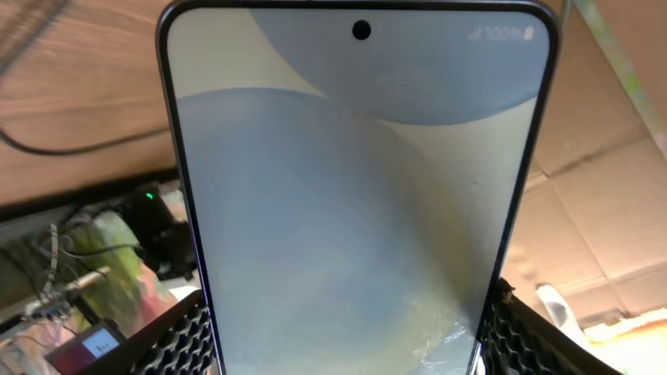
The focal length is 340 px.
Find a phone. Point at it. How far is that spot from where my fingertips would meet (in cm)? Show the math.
Where the fingertips would meet: at (330, 307), depth: about 9.5 cm
Phone: at (357, 107), depth: about 6.8 cm
Ahead = object depth - fingertip depth = 6.8 - 9.5 = -2.7 cm
Right of the fingertips: about 0.6 cm
Down from the fingertips: about -5.0 cm
Distance = sqrt(ahead^2 + right^2 + down^2) = sqrt((-2.7)^2 + 0.6^2 + (-5.0)^2) = 5.7 cm
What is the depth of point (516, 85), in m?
0.065
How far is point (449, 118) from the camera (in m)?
0.068
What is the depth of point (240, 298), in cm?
8.6
